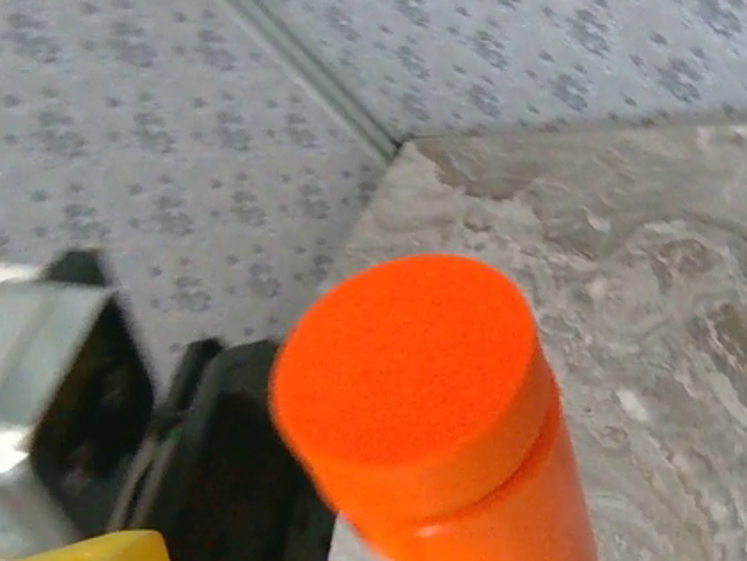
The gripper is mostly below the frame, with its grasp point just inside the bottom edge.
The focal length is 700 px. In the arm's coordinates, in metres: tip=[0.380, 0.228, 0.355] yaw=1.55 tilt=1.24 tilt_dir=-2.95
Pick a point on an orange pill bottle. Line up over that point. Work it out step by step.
Orange pill bottle: at (416, 398)
Going straight down, the gripper lands: below the image
Error right in the image ≈ -0.013 m
Error up in the image ≈ 0.031 m
Image right, in the arm's axes = (cos(yaw), sin(yaw)) = (cos(1.55), sin(1.55)) = (0.021, 1.000)
Image up, in the arm's axes = (-sin(yaw), cos(yaw)) = (-1.000, 0.021)
Move = error right · image right + error up · image up = -0.013 · (0.021, 1.000) + 0.031 · (-1.000, 0.021) = (-0.031, -0.012) m
Goal = tip + move = (0.380, 0.228) + (-0.031, -0.012) = (0.349, 0.216) m
Distance to move = √((-0.031)² + (-0.012)²) = 0.033 m
Lined up to begin with (within 0.02 m)? 0.033 ≥ 0.02, so no
